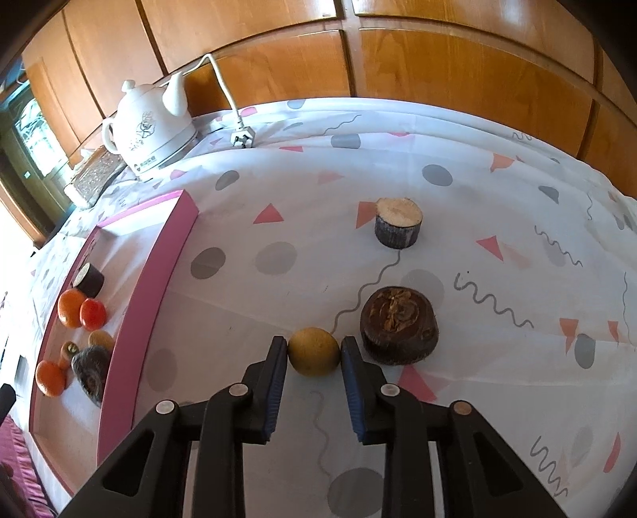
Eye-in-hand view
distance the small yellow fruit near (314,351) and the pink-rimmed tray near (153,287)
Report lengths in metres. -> 0.134 m
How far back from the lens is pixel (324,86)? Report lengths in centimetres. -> 28.9 cm
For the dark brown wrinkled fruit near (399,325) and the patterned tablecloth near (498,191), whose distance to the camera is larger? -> the patterned tablecloth
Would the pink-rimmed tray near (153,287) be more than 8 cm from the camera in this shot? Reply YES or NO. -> YES
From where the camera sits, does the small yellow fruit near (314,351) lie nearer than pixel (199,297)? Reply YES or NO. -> YES
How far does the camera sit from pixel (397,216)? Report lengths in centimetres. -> 15.2 cm
